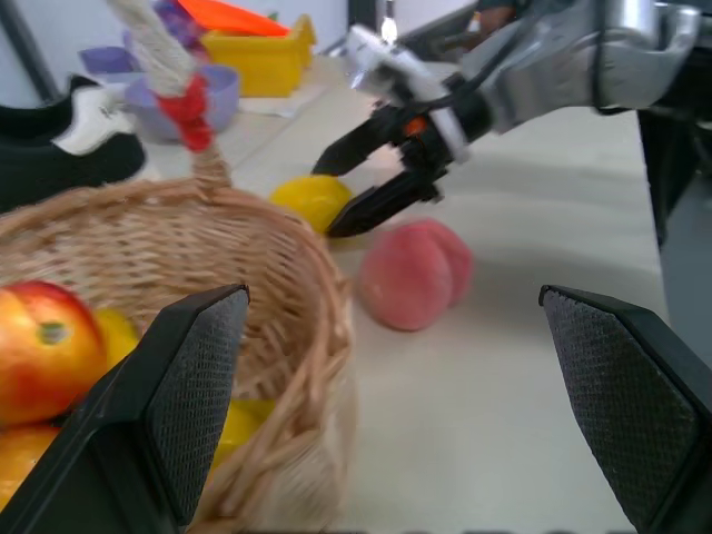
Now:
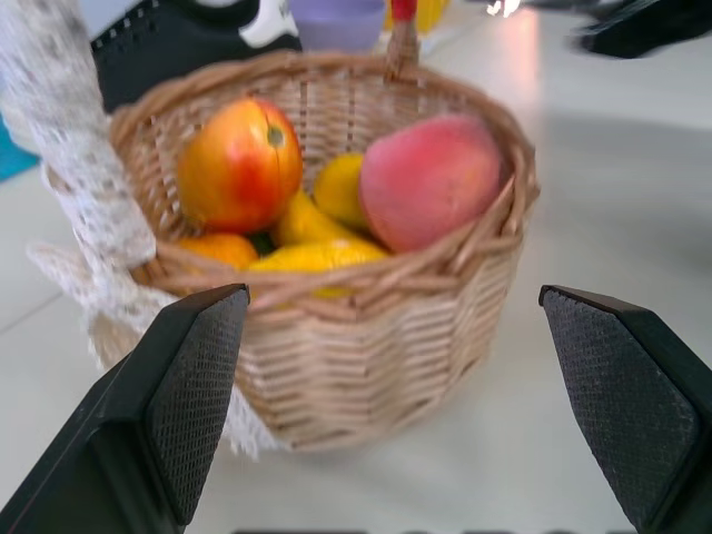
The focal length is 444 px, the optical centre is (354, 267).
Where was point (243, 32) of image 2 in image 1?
[58, 142]
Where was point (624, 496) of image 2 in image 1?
on the gripper
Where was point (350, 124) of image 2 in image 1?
[181, 245]
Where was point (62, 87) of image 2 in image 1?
out of view
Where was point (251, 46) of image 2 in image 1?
[75, 154]
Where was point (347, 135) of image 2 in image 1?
[181, 256]
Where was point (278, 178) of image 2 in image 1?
[66, 361]
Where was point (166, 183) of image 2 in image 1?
out of view
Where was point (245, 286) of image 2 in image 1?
on the gripper
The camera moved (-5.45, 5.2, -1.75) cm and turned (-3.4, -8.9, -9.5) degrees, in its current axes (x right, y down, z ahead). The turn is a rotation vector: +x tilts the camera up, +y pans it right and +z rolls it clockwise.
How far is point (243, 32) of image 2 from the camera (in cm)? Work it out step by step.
Match in image 1: (58, 142)
Lens distortion: small
Corrected for the turn = (58, 142) rotated by (3.4, 8.9, 9.5) degrees = (168, 85)
Parallax in x = 168 - 243 = -75 px
Pixels from centre = 168 - 354 = -186 px
Depth = (focal length * move right - pixels from centre * move ahead) / parallax = (444 * (-5.45) - (-186) * (-1.75)) / (-75) = (-2419.8 - 325.5) / (-75) = -2745.3 / (-75) = 36.6 cm
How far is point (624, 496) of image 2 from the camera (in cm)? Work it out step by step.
Match in image 1: it moves with the camera, so can't triangulate
Depth ~ 7.2 cm
